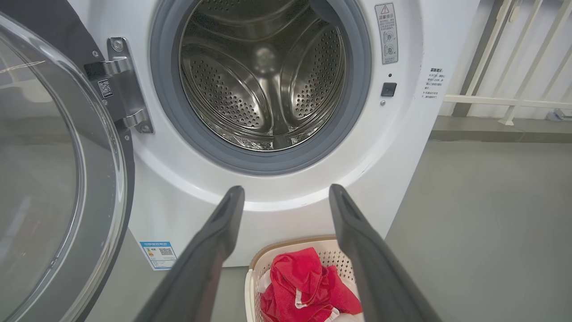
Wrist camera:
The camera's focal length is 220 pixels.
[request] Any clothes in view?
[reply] yes
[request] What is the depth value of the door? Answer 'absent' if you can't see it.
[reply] 22.4 cm
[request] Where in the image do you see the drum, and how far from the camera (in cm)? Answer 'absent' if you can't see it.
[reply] (268, 76), 60.6 cm
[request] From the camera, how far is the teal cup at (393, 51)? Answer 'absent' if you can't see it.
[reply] absent
